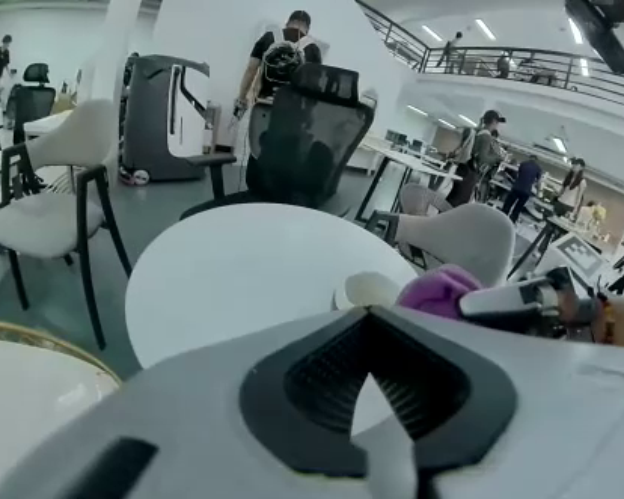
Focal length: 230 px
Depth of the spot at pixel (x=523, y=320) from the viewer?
16 centimeters
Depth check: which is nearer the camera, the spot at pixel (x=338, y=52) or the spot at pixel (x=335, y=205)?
the spot at pixel (x=335, y=205)
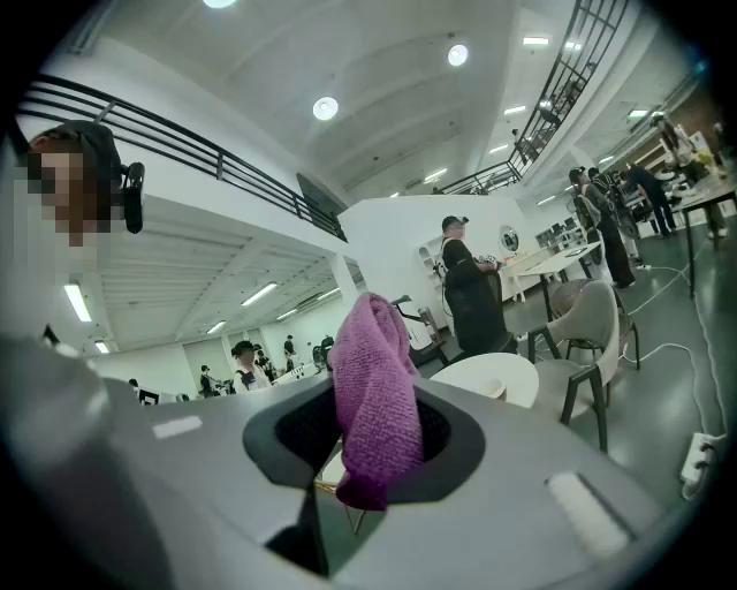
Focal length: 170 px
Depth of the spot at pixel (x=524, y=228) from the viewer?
302 centimeters
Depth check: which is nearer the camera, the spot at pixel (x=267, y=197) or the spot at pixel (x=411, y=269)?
the spot at pixel (x=267, y=197)
